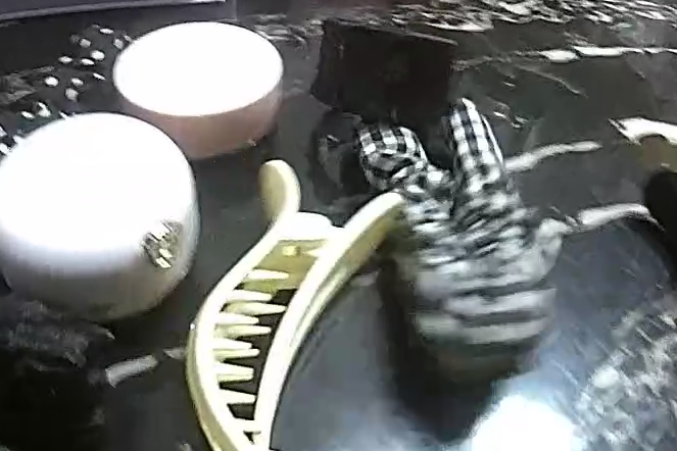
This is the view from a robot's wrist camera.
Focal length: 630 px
Vertical direction in the photo, the black-and-white gingham fabric scrunchie @ <463, 264> to the pale pink round jar @ <197, 73>: up.
Carrying the pale pink round jar @ <197, 73> to the white round lidded jar @ <89, 223> means a horizontal move to the left in the frame.
Vertical direction of the white round lidded jar @ <89, 223> from the pale pink round jar @ <197, 73> in the frame: down
Answer: to be horizontally centred in the photo, the black-and-white gingham fabric scrunchie @ <463, 264> moves left.
